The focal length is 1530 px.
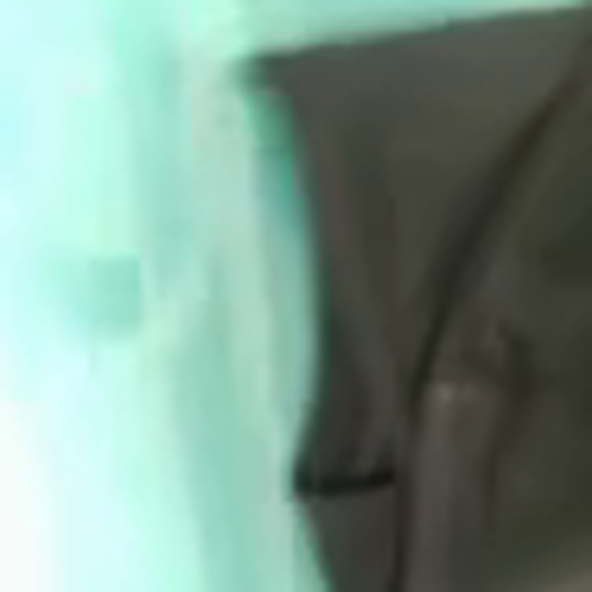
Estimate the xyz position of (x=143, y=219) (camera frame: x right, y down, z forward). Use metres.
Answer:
(-0.035, -0.018, 0.351)

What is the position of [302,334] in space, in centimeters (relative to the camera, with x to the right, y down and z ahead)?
(0.1, 0.9, 36.0)

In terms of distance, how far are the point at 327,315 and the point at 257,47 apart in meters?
0.063

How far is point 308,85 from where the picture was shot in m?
0.354

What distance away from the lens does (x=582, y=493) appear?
37.6 centimetres

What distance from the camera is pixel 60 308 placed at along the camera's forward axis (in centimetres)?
35.1

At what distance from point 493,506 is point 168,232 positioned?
103mm

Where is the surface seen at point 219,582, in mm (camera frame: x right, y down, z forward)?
(-18, 69, 364)

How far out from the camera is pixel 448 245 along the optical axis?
36.6 cm

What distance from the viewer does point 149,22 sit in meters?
0.347

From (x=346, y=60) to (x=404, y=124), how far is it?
0.020 metres

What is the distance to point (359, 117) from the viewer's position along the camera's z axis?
358mm

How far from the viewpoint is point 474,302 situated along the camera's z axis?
367mm

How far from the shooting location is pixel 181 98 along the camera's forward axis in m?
0.350

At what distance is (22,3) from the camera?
0.342 m

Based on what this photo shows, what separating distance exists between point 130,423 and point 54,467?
0.068ft

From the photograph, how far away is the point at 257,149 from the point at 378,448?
0.076 metres

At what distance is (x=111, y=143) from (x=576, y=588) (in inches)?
6.12
